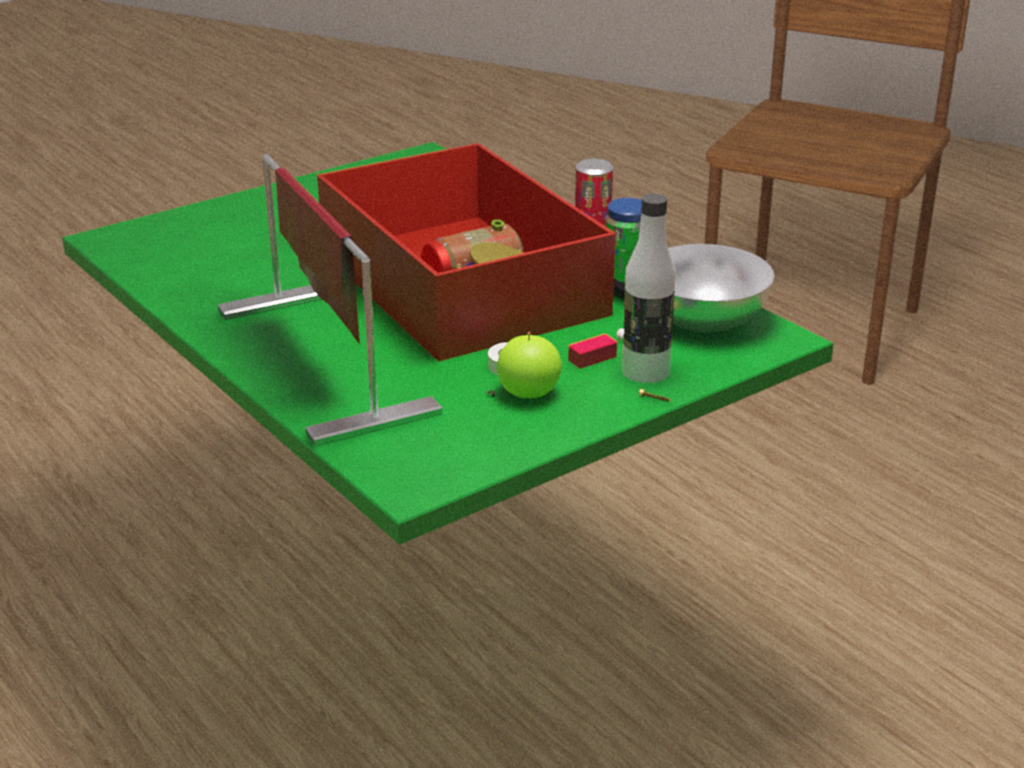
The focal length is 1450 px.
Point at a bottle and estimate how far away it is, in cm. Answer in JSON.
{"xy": [649, 298], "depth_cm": 173.3}
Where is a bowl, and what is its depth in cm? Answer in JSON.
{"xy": [717, 282], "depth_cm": 197.7}
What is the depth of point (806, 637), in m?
2.417
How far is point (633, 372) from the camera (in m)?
1.790
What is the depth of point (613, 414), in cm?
172.5
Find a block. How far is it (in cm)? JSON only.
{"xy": [592, 351], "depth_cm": 181.8}
